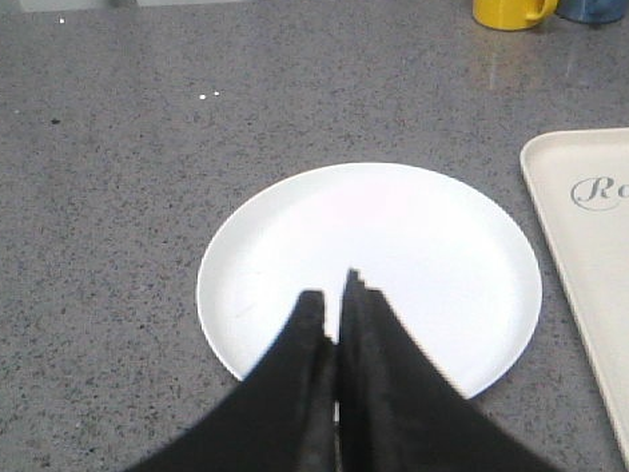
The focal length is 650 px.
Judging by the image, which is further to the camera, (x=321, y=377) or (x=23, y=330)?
(x=23, y=330)

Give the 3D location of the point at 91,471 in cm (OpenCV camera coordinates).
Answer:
(-10.0, 10.5, 31.2)

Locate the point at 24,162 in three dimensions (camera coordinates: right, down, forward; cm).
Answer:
(-21.2, -5.4, 49.1)

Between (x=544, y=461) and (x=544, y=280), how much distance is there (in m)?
0.32

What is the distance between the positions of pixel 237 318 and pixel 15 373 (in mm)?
115

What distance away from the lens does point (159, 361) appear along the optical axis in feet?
1.16

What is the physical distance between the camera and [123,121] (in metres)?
0.52

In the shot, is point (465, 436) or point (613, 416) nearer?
point (465, 436)

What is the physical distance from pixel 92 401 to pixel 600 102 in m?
0.41

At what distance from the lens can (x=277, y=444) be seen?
7.1 cm

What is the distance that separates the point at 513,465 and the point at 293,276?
0.32 metres

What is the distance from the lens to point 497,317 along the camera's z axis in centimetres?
35.2

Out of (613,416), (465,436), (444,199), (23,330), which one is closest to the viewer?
(465,436)

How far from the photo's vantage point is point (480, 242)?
1.273 feet

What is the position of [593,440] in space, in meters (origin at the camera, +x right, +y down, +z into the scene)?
(0.126, 0.092, 0.299)

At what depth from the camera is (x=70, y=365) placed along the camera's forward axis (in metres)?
0.35

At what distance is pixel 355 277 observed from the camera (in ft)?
0.41

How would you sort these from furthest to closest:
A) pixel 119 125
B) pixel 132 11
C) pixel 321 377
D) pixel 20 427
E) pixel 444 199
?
pixel 132 11, pixel 119 125, pixel 444 199, pixel 20 427, pixel 321 377

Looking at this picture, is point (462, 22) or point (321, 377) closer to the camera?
point (321, 377)

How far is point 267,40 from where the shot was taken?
0.61 meters

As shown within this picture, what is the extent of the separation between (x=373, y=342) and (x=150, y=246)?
13.31 inches

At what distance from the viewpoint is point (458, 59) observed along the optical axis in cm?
55.7

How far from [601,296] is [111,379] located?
0.860 ft
